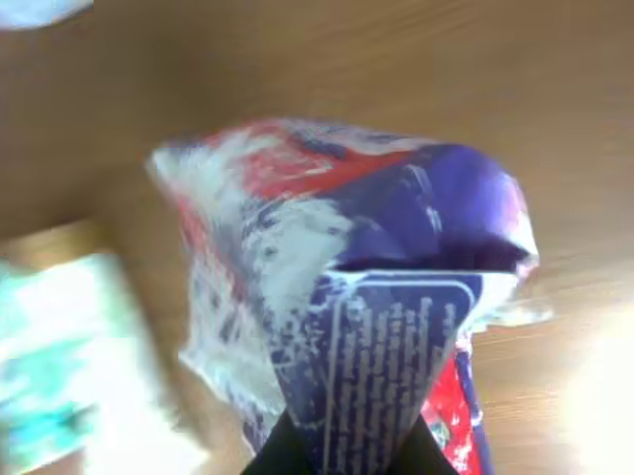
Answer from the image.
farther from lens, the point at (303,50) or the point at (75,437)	the point at (75,437)
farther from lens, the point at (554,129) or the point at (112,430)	the point at (112,430)
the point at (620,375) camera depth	26.7 centimeters
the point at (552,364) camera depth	27.6 centimeters
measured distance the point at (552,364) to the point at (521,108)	17.0 centimeters
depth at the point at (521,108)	26.2 centimeters
